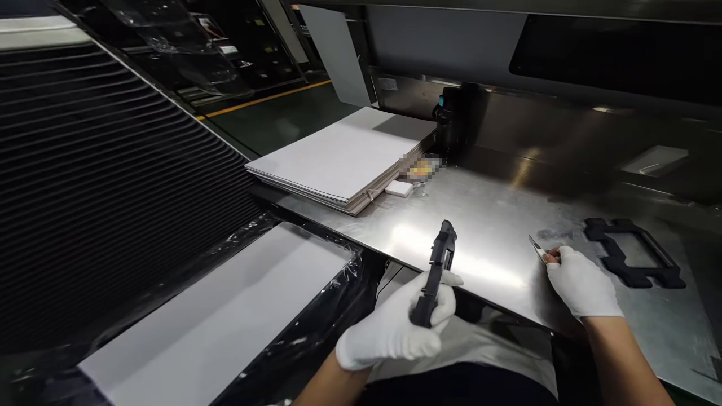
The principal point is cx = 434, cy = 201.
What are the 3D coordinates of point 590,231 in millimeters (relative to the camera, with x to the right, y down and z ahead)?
(367, 94, 433)

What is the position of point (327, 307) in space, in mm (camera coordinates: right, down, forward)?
(-234, 305, 402)

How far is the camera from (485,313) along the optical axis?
0.507m

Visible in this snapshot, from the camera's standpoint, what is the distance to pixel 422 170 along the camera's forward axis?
0.601 metres

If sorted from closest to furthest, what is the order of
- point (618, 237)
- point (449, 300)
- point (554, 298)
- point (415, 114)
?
point (449, 300)
point (554, 298)
point (618, 237)
point (415, 114)

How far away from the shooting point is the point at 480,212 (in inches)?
18.22

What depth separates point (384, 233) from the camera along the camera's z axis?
16.73 inches

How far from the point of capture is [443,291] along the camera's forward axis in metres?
0.231

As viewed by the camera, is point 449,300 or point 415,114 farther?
point 415,114

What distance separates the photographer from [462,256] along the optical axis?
0.390 meters

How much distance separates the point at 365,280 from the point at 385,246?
16.2 cm

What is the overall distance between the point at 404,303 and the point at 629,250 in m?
0.476

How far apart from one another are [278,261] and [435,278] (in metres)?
0.504

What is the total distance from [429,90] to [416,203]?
49.5 cm

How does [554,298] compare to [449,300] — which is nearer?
[449,300]

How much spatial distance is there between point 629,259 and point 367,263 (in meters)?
0.588

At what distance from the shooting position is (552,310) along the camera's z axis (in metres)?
0.327

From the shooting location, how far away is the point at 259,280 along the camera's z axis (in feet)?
1.480

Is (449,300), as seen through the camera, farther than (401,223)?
No

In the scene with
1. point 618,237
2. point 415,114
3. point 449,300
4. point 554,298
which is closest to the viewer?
point 449,300

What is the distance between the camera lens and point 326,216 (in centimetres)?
44.9

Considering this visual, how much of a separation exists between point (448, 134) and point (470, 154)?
128 mm

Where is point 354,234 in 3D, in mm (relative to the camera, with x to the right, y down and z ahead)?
(-184, 98, 423)
